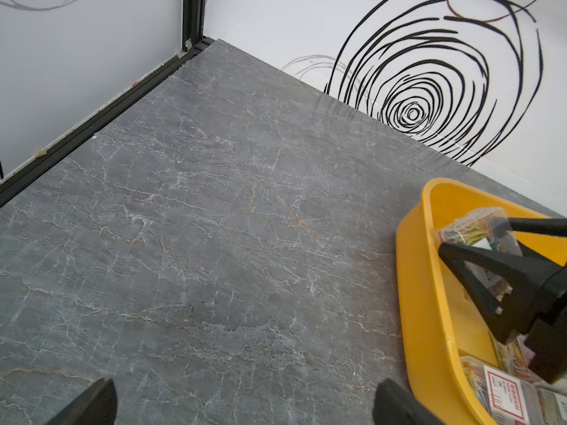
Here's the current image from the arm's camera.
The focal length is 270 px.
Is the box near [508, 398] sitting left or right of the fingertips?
right
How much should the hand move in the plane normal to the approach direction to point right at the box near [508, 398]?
right 9.1 in; down 5.5 in
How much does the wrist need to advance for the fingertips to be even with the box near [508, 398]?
3.5 in
